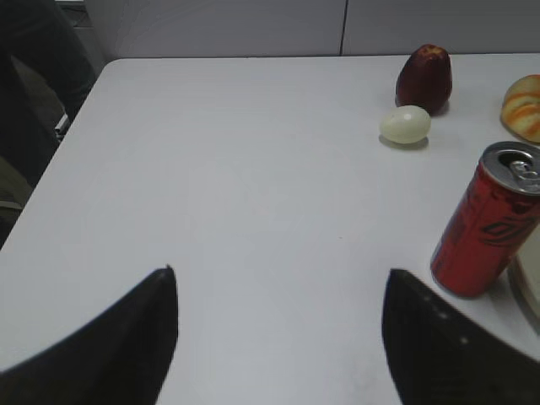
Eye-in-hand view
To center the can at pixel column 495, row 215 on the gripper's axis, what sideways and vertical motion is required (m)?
0.162 meters right, 0.052 meters down
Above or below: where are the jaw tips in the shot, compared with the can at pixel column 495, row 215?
below
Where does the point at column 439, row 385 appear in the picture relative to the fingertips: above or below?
below
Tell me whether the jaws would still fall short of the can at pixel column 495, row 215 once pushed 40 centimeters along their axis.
nope
